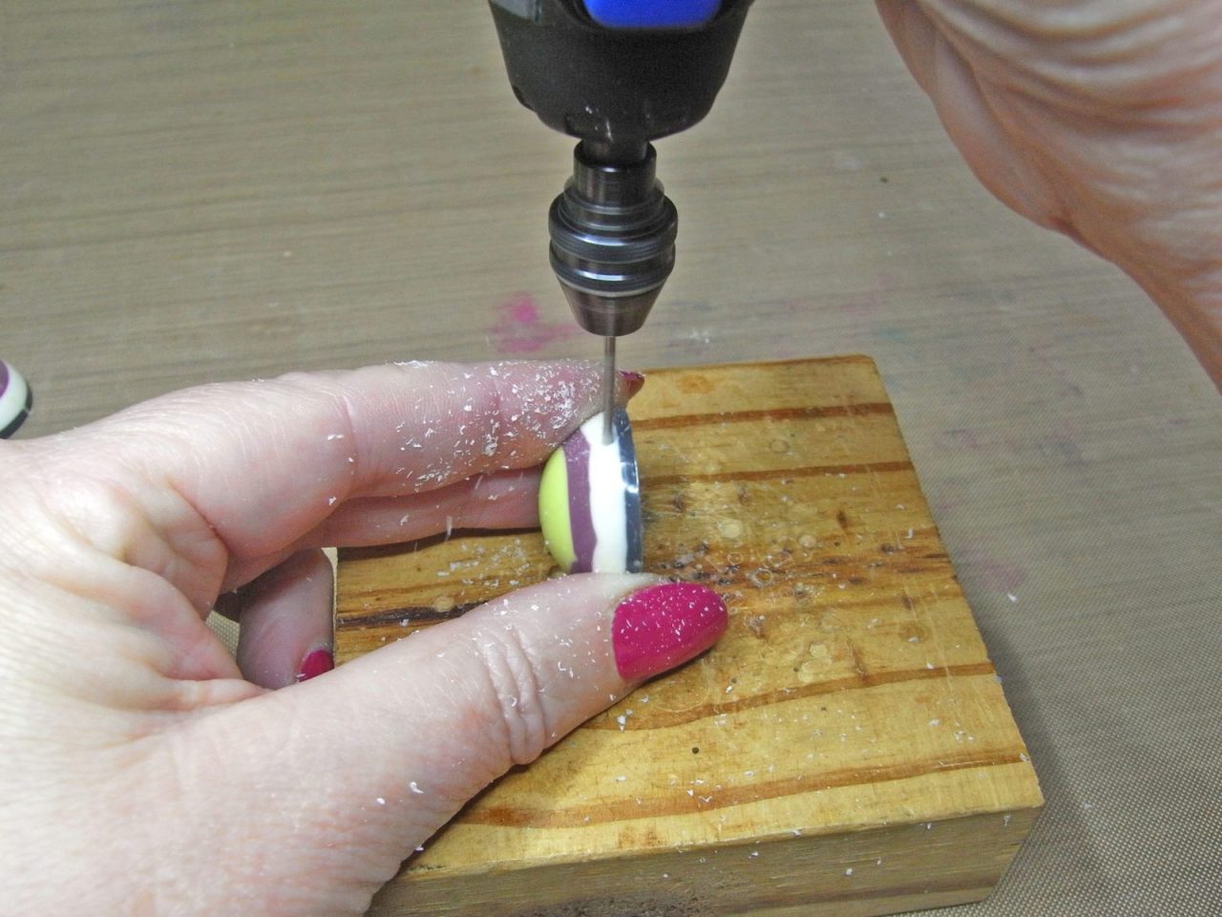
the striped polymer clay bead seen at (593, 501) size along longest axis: 2.3 cm
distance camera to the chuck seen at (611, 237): 16.9 cm
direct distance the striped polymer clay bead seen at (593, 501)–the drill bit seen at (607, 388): 1.7 cm
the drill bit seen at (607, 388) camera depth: 21.3 cm
